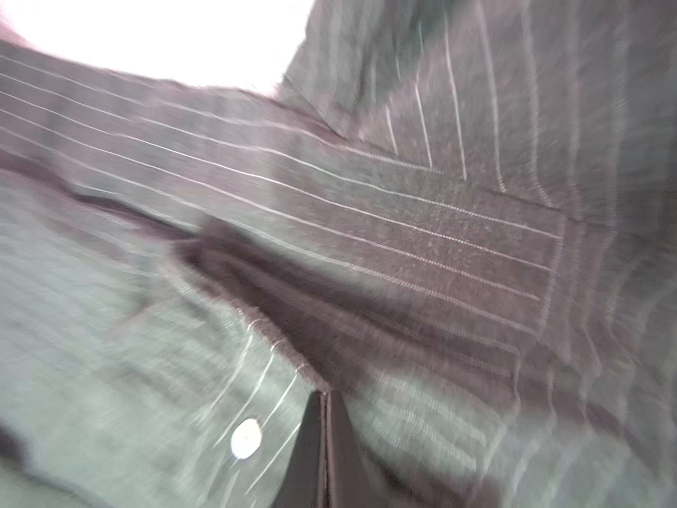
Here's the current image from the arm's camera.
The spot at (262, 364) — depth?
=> 13.8 cm
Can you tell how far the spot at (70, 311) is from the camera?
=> 17.7 cm
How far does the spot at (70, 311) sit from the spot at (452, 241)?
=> 23.4 cm
